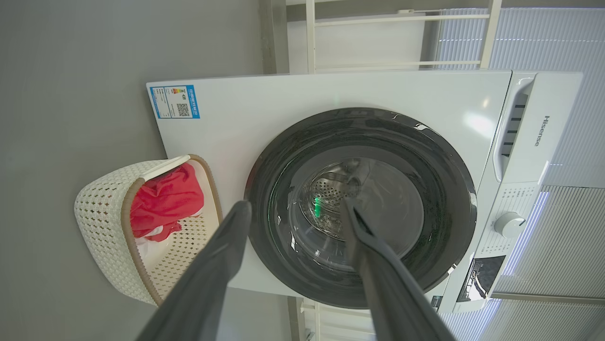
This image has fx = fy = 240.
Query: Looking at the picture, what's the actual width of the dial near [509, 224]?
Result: 5.0cm
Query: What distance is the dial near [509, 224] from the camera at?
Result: 43.1cm
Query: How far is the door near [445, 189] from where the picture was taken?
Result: 40.7cm
